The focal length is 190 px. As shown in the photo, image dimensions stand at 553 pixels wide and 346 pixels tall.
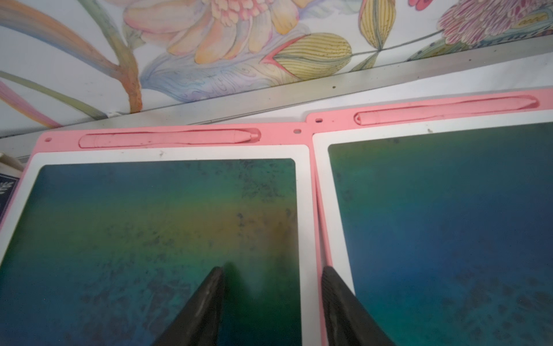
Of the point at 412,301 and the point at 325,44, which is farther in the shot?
the point at 325,44

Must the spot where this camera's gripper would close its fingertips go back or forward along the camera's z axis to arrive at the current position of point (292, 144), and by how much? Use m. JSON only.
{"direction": "forward", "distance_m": 0.030}

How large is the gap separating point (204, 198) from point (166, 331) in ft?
0.212

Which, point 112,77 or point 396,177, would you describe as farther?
point 112,77

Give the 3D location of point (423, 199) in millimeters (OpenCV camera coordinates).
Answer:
(85, 16, 110)

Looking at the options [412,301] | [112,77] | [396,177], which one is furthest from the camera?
[112,77]

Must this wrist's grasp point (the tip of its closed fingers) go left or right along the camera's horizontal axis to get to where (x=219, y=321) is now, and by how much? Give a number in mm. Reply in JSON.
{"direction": "left", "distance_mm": 26}

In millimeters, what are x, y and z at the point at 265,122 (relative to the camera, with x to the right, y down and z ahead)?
(-6, -33, 144)

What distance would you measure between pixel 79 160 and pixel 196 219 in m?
0.094

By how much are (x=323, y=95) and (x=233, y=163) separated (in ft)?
0.310

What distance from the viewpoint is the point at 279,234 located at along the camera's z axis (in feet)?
0.349

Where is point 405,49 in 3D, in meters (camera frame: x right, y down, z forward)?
(0.113, -0.096, 0.166)

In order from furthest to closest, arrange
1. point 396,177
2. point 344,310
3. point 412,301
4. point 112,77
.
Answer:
point 112,77 > point 396,177 > point 412,301 > point 344,310

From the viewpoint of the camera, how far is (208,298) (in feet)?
0.246

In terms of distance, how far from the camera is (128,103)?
6.34 inches

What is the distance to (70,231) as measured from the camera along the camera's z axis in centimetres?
11.4

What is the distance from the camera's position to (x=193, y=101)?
0.568 feet

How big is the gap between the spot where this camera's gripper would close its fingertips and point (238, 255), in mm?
23

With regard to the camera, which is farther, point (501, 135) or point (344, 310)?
point (501, 135)

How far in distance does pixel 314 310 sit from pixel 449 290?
6.8 cm

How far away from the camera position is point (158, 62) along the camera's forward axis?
13.6cm

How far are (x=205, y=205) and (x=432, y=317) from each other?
127 mm

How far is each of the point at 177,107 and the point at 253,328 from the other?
158 mm

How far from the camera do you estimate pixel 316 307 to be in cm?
9.4

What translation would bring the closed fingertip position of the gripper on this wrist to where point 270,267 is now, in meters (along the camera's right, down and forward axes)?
(-0.002, -0.002, 0.006)

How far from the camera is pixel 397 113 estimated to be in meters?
0.131

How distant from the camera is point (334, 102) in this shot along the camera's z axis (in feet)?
0.472
